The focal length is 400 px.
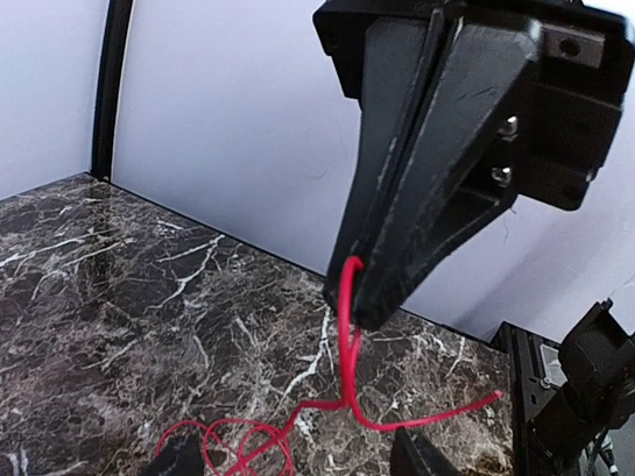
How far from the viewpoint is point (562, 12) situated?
0.08 meters

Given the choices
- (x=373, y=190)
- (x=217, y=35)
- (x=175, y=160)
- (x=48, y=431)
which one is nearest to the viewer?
(x=373, y=190)

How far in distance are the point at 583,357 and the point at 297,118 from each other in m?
0.44

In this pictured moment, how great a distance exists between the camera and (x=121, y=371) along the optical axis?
0.29m

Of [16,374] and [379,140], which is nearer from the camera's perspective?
[379,140]

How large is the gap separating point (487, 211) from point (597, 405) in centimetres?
26.4

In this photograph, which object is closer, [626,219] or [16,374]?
[16,374]

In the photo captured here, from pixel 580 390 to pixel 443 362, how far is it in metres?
0.17

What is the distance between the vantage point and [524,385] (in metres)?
0.39

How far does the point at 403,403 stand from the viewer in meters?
0.35

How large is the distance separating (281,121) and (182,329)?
0.32 m

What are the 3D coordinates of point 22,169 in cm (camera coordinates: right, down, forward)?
(-45.9, -11.0, 50.0)

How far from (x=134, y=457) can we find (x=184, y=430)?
0.149ft

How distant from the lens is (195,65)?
550 mm

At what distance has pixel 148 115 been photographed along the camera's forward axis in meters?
0.61

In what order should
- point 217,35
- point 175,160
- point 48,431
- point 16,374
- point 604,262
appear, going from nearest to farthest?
point 48,431 < point 16,374 < point 604,262 < point 217,35 < point 175,160

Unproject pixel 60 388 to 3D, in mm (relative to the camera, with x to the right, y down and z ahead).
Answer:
(-198, 117, 250)

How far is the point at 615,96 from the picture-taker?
86 mm

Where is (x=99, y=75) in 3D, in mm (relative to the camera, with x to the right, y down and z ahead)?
(-371, -284, 579)

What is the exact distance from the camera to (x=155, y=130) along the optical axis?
613 millimetres

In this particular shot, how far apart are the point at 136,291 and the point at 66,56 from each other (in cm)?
41.8

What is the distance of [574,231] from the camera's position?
454mm

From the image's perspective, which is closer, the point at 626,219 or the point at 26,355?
the point at 26,355
